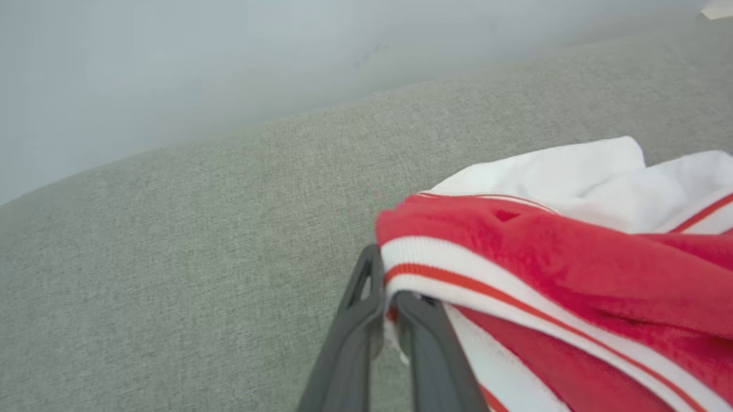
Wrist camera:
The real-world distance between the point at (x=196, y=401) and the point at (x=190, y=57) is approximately 39 centimetres.
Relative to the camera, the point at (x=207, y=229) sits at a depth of 17 centimetres.
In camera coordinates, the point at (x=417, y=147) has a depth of 18 centimetres.
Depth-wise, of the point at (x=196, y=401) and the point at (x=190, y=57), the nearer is the point at (x=196, y=401).
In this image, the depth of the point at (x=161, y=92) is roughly 42 centimetres.
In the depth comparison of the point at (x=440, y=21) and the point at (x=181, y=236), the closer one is the point at (x=181, y=236).
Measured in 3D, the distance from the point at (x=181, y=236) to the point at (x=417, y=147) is 12 centimetres.
